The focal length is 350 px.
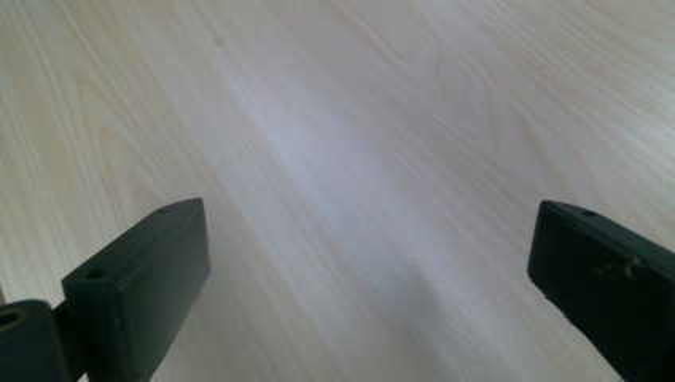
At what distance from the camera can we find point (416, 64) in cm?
20.0

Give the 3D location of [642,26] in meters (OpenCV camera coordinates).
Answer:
(0.184, -0.099, 0.208)

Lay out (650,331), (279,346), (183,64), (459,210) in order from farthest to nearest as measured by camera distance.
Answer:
(183,64), (459,210), (279,346), (650,331)

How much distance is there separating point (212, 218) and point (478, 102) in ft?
0.502

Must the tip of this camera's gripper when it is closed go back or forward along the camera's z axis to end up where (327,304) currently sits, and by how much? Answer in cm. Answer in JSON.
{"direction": "forward", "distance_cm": 4.2}

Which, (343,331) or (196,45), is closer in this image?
(343,331)

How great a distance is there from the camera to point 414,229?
16.5 centimetres

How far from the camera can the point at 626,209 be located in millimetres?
168

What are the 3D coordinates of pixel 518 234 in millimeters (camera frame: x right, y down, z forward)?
(86, 21, 164)

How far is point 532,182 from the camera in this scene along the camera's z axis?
6.81 inches

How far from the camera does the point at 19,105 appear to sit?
0.192m

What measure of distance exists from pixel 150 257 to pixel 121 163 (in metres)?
0.138

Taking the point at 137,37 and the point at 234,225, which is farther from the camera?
the point at 137,37

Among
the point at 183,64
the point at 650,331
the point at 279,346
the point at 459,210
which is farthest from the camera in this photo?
the point at 183,64

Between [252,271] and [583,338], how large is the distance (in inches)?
5.82

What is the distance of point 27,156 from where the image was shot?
0.593ft

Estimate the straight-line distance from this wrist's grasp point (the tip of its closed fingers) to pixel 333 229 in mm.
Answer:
56

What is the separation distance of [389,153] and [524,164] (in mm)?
69

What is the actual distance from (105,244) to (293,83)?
0.413 ft

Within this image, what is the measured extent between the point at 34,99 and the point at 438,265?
0.774 ft

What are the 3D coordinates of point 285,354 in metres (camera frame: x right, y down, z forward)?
(-0.022, 0.070, 0.147)

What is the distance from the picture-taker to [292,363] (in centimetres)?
14.6

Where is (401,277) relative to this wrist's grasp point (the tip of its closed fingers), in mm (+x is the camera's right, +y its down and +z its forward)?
(21, 33, 45)

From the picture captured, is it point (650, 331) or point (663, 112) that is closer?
point (650, 331)

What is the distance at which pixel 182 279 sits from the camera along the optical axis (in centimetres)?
7.9

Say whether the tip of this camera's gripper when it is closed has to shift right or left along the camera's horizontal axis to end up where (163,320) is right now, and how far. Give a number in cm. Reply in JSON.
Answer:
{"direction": "left", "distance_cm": 4.5}

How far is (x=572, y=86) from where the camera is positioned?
0.193 m
